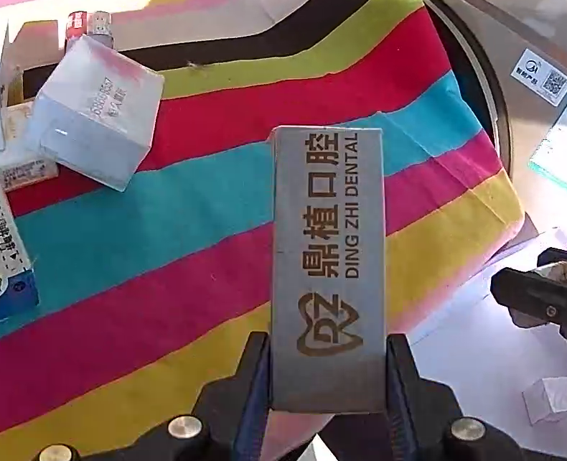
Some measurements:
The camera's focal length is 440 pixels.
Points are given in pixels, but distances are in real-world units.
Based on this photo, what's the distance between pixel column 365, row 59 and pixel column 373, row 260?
The actual distance between pixel column 365, row 59 and pixel column 373, row 260 is close to 325 mm.
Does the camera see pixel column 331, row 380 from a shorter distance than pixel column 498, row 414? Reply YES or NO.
YES
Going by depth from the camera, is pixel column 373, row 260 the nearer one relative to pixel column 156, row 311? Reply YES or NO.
YES
